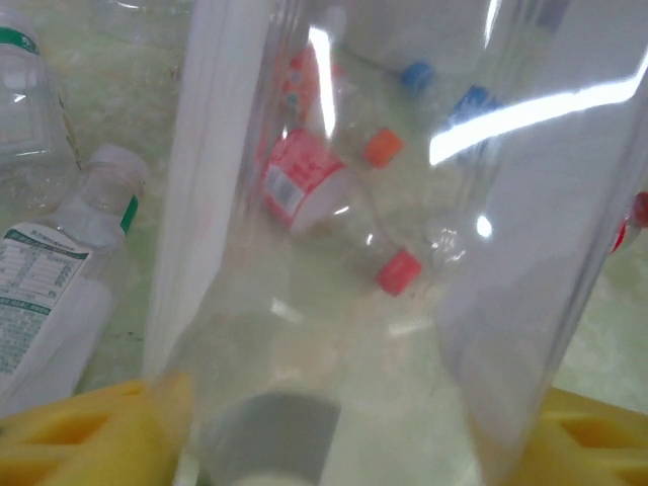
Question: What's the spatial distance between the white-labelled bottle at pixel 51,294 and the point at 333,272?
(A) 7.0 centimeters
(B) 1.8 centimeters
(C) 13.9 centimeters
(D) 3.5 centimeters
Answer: C

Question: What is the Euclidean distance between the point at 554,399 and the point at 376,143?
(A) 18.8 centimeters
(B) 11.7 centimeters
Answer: A

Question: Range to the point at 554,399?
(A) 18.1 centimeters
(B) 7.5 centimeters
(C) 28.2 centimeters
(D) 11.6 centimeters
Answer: B

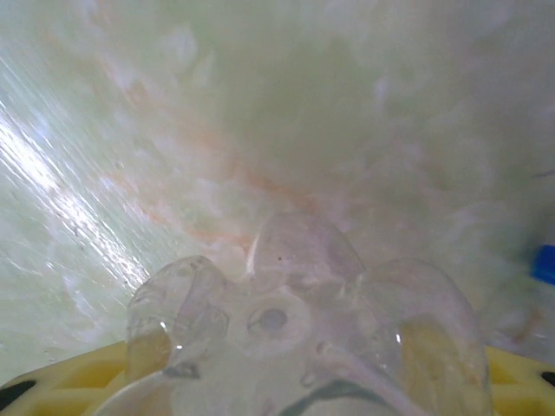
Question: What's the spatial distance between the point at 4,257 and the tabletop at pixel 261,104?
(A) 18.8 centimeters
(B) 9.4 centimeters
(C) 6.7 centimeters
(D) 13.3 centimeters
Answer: D

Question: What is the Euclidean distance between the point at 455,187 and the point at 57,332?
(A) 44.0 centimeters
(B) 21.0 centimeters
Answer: B

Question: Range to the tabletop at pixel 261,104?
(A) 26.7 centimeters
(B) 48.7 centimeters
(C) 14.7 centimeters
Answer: C

